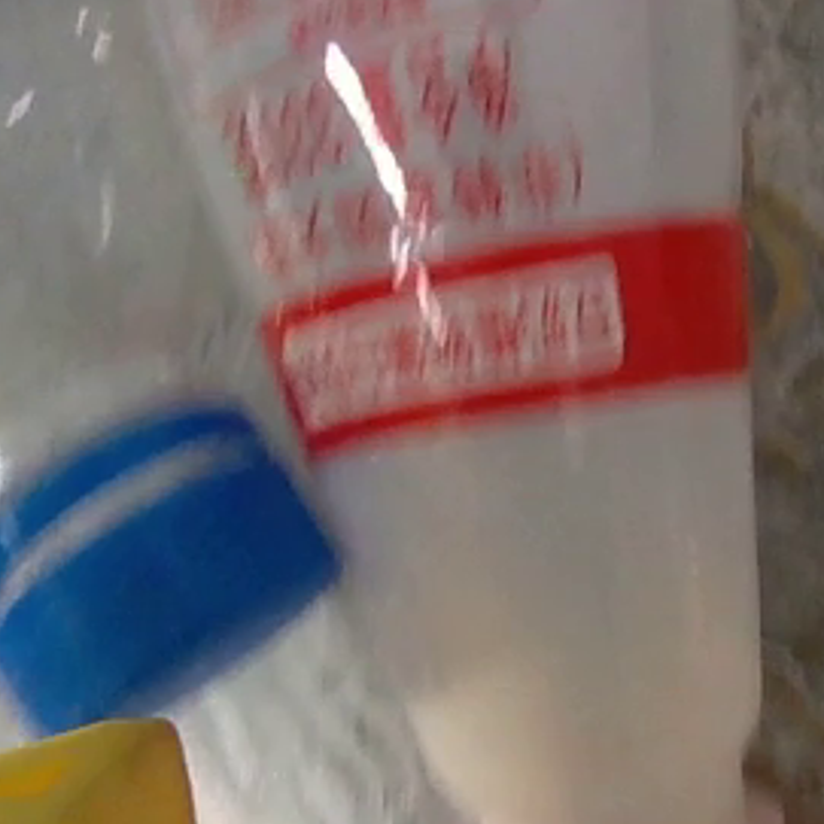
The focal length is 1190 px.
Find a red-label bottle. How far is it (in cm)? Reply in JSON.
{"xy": [509, 509], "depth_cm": 9.6}
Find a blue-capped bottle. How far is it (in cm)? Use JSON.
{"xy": [144, 551], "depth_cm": 9.3}
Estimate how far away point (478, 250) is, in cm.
9.3
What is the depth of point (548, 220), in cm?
9.3
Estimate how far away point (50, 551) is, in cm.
9.4
